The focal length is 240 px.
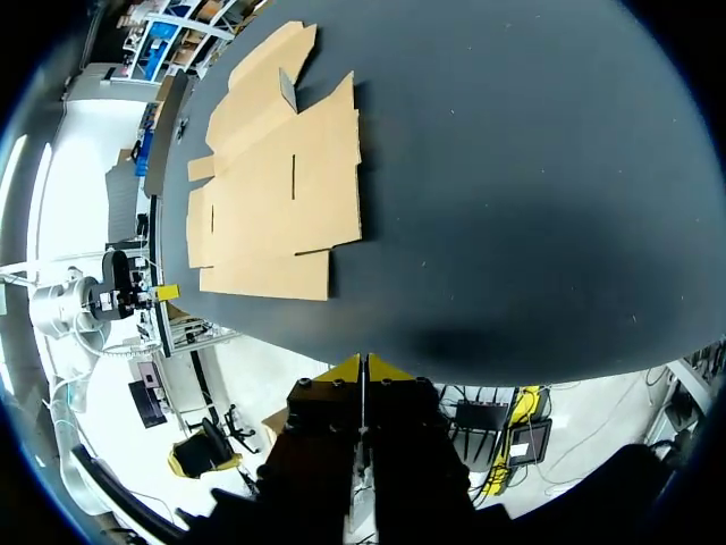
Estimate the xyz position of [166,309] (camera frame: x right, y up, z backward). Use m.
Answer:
(-1.149, -0.211, -1.015)

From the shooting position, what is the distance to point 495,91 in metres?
0.103

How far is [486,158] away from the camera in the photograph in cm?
11.6

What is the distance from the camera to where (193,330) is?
2087 millimetres

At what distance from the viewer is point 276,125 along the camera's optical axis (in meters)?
0.211

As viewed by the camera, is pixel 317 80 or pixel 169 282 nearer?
pixel 317 80

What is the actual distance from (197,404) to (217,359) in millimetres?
1354

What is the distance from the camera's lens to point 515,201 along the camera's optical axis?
0.361 feet

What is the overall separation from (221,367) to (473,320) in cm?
281.4

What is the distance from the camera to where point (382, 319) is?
161 millimetres

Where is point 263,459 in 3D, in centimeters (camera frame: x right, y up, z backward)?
(-123.0, -226.0, -204.8)

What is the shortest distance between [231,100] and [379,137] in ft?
1.058

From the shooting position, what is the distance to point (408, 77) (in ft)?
0.433

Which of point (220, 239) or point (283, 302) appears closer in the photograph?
point (283, 302)

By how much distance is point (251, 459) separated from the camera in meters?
2.303

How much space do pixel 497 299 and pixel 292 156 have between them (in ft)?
0.672

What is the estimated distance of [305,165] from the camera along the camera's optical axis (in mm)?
188

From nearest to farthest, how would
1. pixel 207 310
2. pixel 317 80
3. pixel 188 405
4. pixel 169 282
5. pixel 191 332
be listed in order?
pixel 317 80, pixel 207 310, pixel 169 282, pixel 191 332, pixel 188 405

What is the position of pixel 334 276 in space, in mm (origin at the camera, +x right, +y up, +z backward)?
(-24, -3, -181)

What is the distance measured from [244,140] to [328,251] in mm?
212

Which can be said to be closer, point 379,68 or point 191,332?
point 379,68

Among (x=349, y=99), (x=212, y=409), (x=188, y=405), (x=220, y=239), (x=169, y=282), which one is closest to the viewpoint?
(x=349, y=99)

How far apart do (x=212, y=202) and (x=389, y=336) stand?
1.063ft
